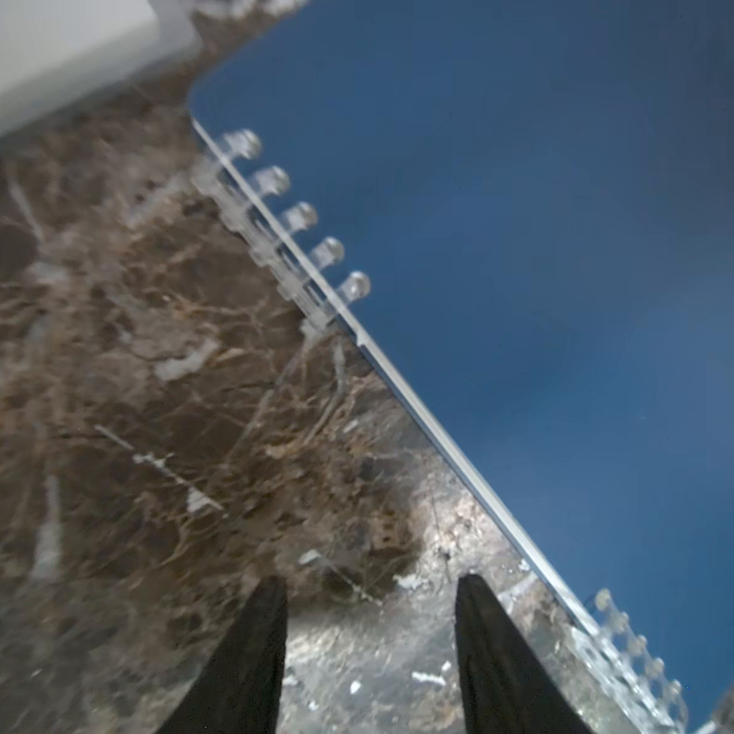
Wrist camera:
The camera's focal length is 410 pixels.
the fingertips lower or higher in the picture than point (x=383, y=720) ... higher
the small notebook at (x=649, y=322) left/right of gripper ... right
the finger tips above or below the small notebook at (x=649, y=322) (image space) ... below
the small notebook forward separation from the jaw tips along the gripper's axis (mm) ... 47
